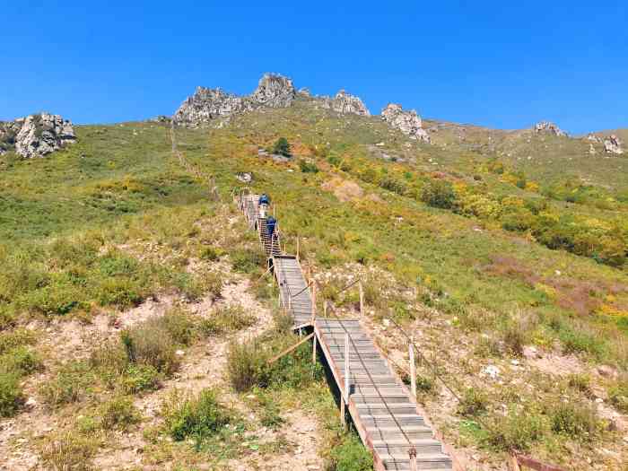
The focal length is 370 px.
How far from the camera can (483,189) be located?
2130 inches

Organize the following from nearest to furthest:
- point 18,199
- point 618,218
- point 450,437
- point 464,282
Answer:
point 450,437 < point 464,282 < point 18,199 < point 618,218

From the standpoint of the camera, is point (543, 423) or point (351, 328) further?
point (351, 328)

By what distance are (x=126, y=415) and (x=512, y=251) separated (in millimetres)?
31603

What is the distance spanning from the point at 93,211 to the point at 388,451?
1119 inches

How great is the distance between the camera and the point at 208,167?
45.9m

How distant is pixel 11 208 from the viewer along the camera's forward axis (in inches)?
1005

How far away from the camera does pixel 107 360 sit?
9.46 m

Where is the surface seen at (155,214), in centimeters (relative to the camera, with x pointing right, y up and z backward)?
(-966, 126, -2233)

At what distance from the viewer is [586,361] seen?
1224 centimetres

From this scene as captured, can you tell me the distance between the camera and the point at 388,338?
1269 centimetres

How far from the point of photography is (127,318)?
12.0m

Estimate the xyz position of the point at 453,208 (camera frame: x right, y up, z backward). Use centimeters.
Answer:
(1736, 335, -4556)

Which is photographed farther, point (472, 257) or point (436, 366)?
point (472, 257)

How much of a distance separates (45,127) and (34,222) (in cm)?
4078

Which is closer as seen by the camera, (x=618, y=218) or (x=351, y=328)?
(x=351, y=328)

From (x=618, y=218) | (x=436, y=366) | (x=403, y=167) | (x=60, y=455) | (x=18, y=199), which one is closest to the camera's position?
(x=60, y=455)

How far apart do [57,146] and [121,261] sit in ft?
166

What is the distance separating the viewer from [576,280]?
1014 inches

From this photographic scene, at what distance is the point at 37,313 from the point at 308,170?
1660 inches

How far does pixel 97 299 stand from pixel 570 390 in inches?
585

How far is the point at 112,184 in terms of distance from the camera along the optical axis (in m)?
34.6

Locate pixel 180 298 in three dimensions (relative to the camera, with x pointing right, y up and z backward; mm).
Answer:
(-4925, -2321, -13531)
